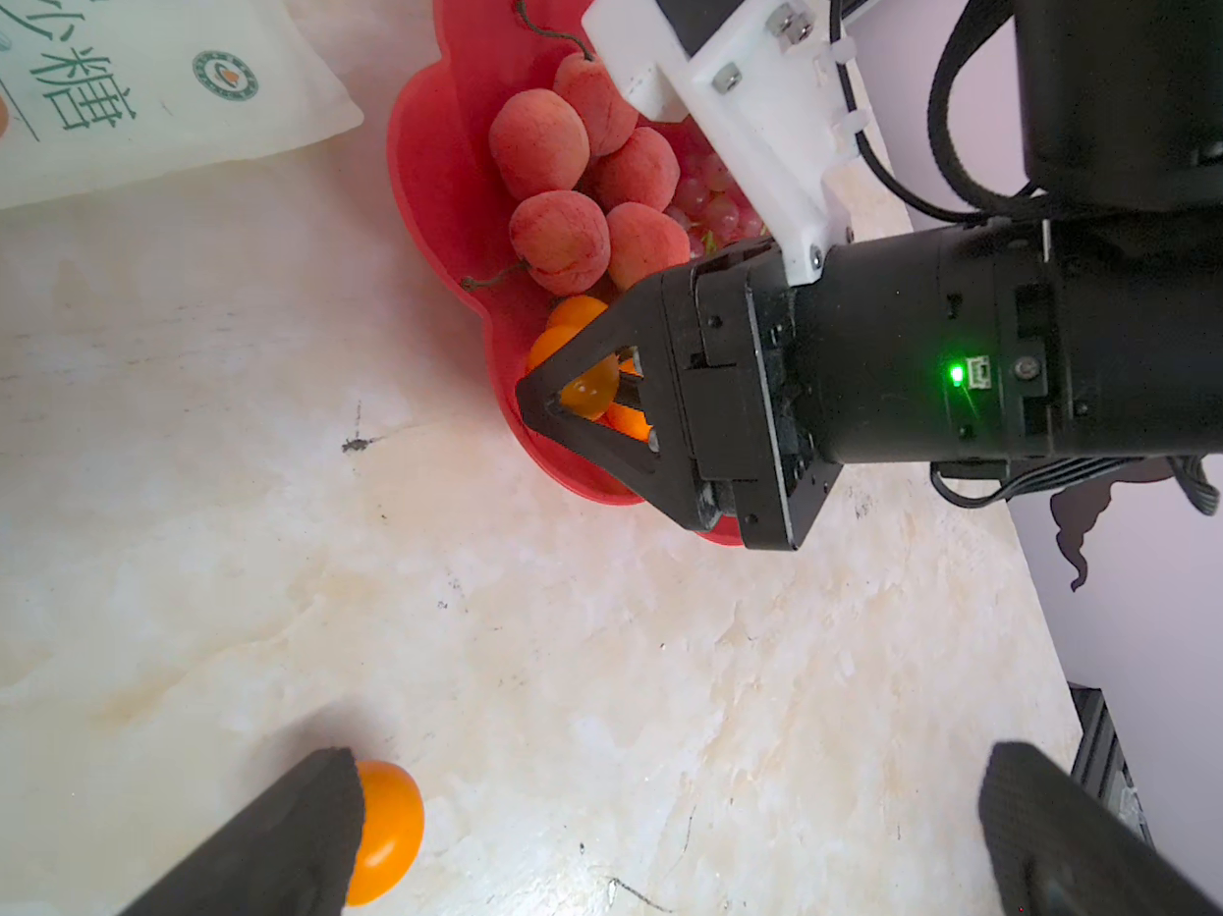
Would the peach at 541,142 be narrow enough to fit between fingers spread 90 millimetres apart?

yes

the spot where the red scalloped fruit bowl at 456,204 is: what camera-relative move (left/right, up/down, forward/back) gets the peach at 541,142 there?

29 millimetres left; 28 millimetres down; 18 millimetres back

